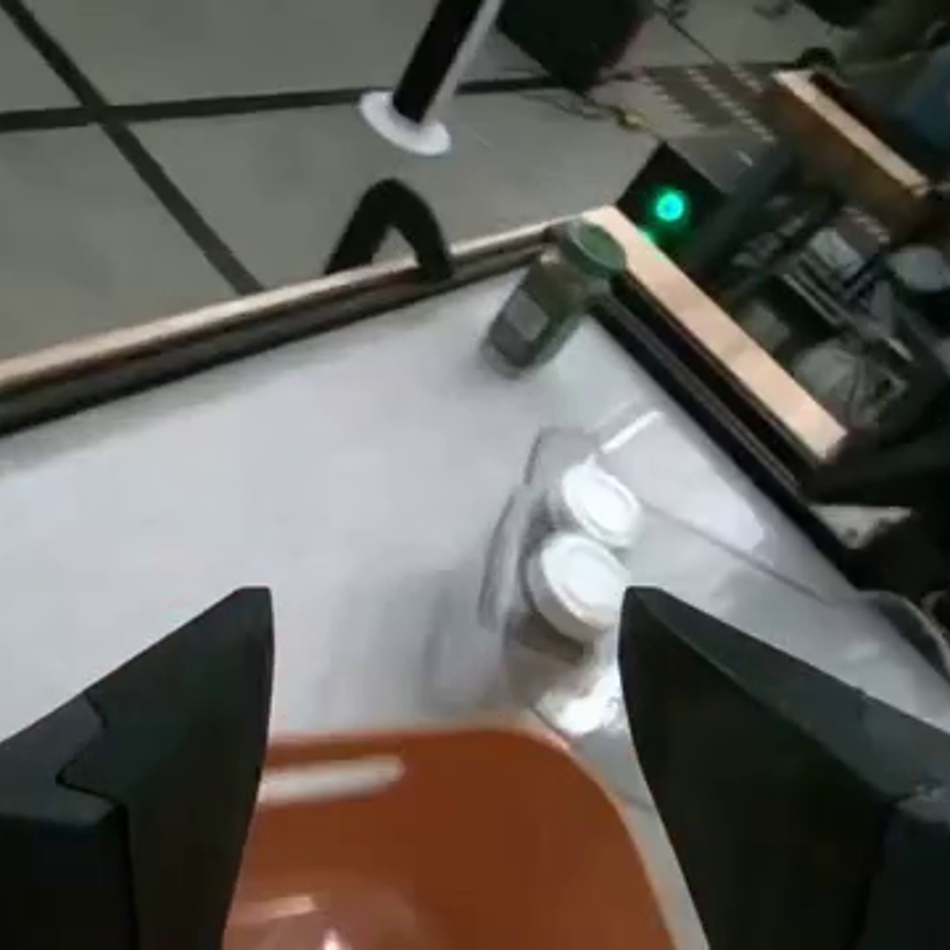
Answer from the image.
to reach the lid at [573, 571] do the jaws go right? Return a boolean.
true
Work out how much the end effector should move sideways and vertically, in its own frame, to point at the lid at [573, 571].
right by 7.1 cm, then down by 10.1 cm
